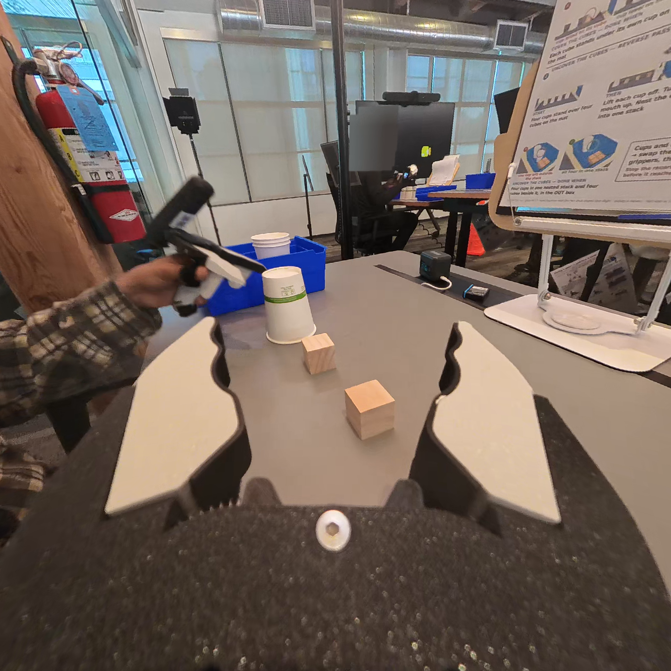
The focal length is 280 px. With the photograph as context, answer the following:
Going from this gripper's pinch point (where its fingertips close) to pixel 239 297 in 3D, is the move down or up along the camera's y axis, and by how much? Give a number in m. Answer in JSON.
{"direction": "up", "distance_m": 0.071}

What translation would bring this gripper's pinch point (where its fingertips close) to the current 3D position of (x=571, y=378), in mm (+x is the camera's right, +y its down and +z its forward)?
(290, 62, 202)

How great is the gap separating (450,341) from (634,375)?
389mm

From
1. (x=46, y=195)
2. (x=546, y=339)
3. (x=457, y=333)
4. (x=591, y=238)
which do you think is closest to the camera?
(x=457, y=333)

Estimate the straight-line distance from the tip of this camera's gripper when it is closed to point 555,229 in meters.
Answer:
0.422

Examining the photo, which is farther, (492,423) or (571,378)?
(571,378)

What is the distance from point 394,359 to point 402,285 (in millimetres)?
318

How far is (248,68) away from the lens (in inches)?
162.77

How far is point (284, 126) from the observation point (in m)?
4.604

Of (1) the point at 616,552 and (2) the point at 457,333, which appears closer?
(1) the point at 616,552

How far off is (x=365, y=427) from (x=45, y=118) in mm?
876

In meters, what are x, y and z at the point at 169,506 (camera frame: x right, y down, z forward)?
(-0.033, 0.034, 0.056)

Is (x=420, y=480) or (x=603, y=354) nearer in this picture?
(x=420, y=480)

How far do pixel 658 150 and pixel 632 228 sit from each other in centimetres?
8.1

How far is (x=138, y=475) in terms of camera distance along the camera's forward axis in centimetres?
6.1

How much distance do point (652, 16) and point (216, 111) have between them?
17.555 ft

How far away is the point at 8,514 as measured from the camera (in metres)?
0.270

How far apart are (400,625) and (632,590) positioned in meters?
0.040

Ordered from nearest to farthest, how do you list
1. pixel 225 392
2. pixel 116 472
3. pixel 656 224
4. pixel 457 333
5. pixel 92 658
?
1. pixel 92 658
2. pixel 116 472
3. pixel 225 392
4. pixel 457 333
5. pixel 656 224

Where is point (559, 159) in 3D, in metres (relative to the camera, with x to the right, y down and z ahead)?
(0.308, -0.243, 0.388)

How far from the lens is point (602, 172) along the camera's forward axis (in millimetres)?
350

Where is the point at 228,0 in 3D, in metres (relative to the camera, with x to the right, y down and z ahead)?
(-1.231, -3.838, 3.225)

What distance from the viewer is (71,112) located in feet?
1.888

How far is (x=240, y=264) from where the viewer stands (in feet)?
1.579

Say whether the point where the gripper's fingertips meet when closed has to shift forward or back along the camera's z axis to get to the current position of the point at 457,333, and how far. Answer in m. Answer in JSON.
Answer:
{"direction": "back", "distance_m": 0.032}

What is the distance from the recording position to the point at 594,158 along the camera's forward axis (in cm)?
35.6

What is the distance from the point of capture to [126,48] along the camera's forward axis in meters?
3.080
